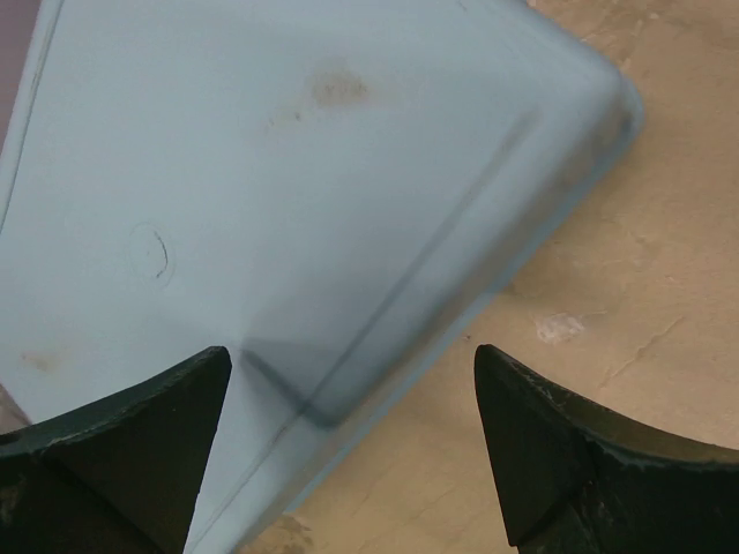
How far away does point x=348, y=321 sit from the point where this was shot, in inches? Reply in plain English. Seen from the camera, point x=348, y=321 lies at a depth of 5.2 in.
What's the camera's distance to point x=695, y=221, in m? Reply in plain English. The range from the camera to point x=695, y=221 is 0.166 m.
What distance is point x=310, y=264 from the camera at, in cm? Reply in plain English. The distance between the lens and point x=310, y=264 is 13.8 cm.
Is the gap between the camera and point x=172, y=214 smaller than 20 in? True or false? true
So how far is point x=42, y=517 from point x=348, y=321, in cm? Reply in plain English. Between point x=42, y=517 and point x=348, y=321, the distance is 8.3 cm.
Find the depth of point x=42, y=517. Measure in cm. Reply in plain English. The range from the camera to point x=42, y=517 is 6.4 cm.
